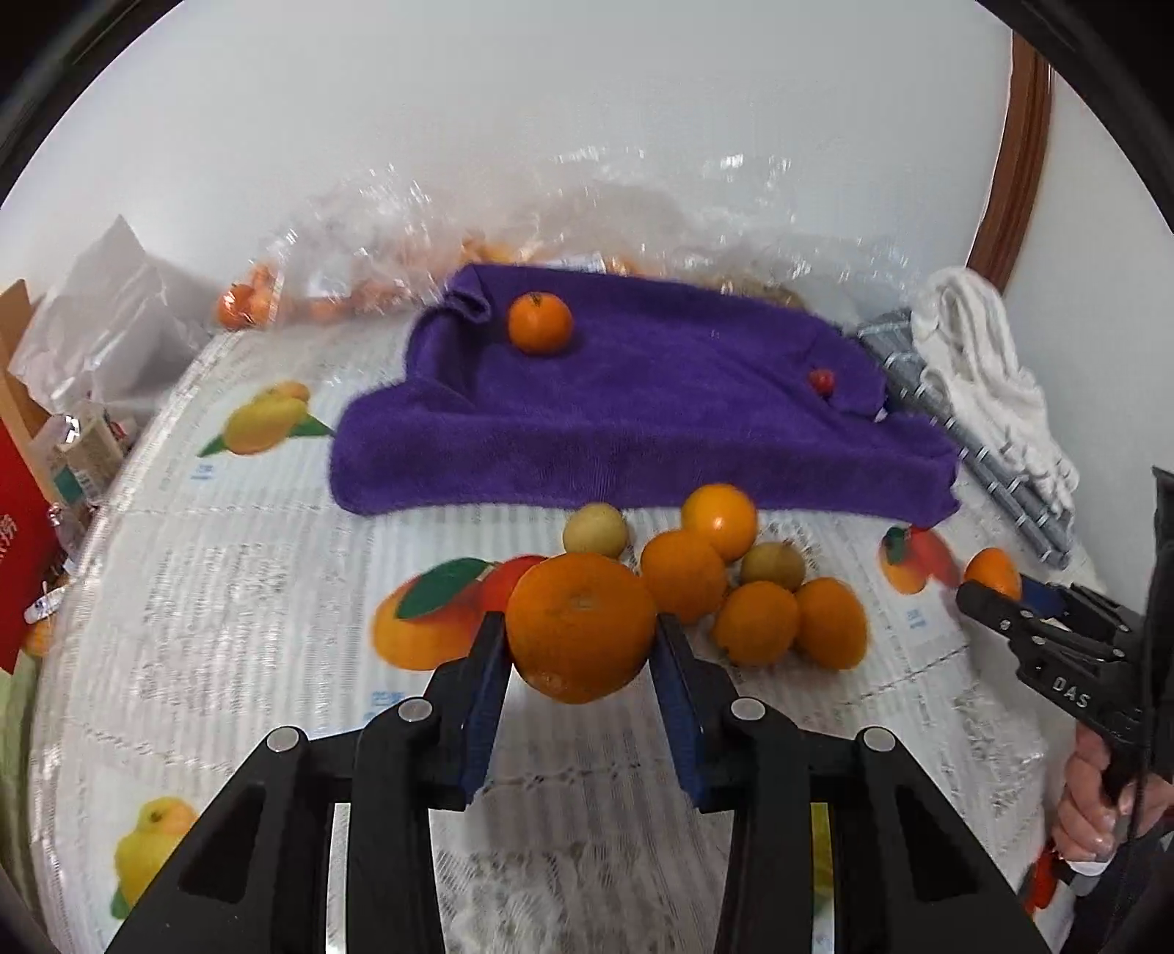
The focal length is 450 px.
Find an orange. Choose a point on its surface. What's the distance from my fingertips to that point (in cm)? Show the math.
Where the fingertips would meet: at (579, 626), depth ≈ 13.1 cm
Orange: at (580, 617), depth ≈ 10.1 cm
Forward = object depth − fingertip depth = 10.1 − 13.1 = -3.0 cm
Right of the fingertips ≈ 0.0 cm
Down from the fingertips ≈ -1.0 cm
Total distance = √(forward² + right² + down²) = √((-3.0)² + 0.0² + (-1.0)²) = 3.2 cm
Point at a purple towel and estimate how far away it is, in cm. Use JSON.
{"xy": [679, 389], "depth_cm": 27.3}
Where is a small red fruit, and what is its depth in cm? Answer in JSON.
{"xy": [821, 379], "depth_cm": 29.1}
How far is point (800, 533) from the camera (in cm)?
21.1
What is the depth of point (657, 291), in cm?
32.9
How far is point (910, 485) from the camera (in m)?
0.220
